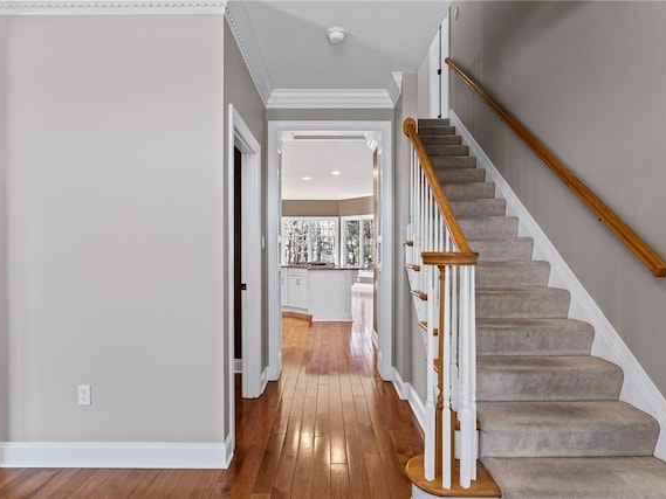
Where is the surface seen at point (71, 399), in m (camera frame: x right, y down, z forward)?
(-1.45, 0.83, 2.35)

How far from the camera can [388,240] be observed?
152 inches

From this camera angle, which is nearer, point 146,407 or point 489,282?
point 146,407

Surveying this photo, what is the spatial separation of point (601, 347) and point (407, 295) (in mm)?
1391

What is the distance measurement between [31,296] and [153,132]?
1145 millimetres

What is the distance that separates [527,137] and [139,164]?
256cm

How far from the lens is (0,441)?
235 cm

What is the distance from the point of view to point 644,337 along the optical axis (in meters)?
2.10

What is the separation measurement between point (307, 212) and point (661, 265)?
35.1 ft

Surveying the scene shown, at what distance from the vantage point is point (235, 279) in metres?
4.03

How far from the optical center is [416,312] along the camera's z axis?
10.1 feet

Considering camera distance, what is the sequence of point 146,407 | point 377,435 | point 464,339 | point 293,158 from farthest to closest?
point 293,158 → point 377,435 → point 146,407 → point 464,339

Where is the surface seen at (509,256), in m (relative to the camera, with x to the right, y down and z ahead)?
(1.25, 0.05, 3.05)

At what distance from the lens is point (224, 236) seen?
7.90 ft

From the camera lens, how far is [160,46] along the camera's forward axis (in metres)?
2.36

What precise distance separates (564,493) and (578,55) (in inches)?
94.5

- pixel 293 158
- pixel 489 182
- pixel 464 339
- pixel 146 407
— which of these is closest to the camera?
pixel 464 339

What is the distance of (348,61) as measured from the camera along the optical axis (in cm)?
327

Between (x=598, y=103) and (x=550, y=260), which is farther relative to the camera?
(x=550, y=260)

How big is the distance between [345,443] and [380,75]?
2787 millimetres

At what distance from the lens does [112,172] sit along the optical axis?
2362mm

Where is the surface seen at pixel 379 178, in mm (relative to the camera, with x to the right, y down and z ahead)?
(442, -677, 4069)

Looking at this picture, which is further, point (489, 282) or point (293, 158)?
point (293, 158)
